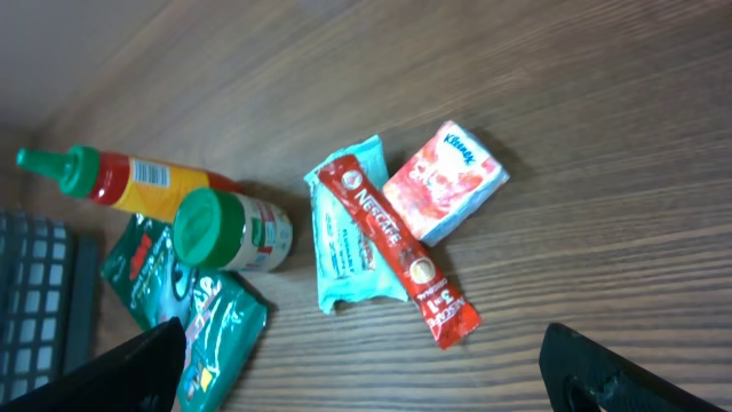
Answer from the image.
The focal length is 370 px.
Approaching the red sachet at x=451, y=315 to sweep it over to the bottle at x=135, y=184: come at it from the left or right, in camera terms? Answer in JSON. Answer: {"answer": "right"}
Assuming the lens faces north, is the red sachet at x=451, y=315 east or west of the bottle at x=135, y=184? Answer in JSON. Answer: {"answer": "east"}
